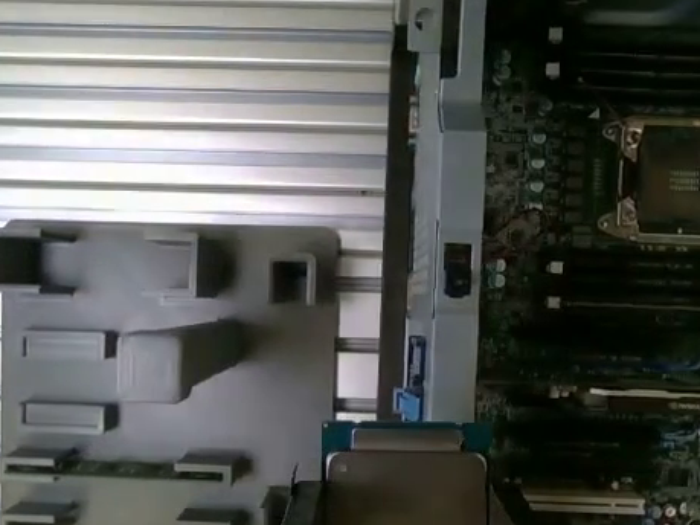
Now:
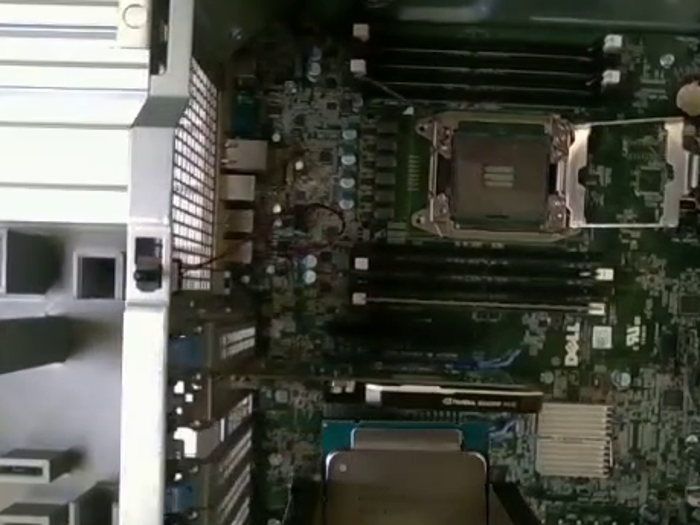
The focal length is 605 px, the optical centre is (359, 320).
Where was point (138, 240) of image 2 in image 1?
[447, 245]
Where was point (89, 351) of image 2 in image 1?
[262, 356]
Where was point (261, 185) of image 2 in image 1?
hidden
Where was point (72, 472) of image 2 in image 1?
[243, 477]
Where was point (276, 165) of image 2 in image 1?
hidden
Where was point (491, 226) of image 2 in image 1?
[677, 230]
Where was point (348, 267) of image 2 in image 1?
[536, 271]
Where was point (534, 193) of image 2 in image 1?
out of view
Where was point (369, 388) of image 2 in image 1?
[593, 392]
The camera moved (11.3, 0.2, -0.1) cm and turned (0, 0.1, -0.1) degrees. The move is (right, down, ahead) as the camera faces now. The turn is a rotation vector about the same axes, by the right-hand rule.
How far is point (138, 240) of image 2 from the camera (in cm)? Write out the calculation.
Match in image 1: (447, 245)
Lens distortion: small
With the camera's turn undone = (447, 245) rotated by (0, -0.1, 0.1) degrees = (446, 245)
Shift in x = 446 − 138 = 308 px
Pixels from centre = 446 − 359 = 87 px
Depth = (focal length × move right − pixels from centre × move ahead) ÷ shift = (605 × 11.3 − 87 × (-0.1)) ÷ 308 = (6836.5 − (-8.7)) ÷ 308 = 6845.2 ÷ 308 = 22.2 cm
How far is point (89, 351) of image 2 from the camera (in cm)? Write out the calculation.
Match in image 1: (262, 356)
Lens distortion: small
With the camera's turn undone = (262, 356) rotated by (0, -0.1, 0.1) degrees = (261, 356)
Shift in x = 261 − 89 = 172 px
Pixels from centre = 261 − 359 = -98 px
Depth = (focal length × move right − pixels from centre × move ahead) ÷ shift = (605 × 11.3 − (-98) × (-0.1)) ÷ 172 = (6836.5 − 9.8) ÷ 172 = 6826.7 ÷ 172 = 39.7 cm
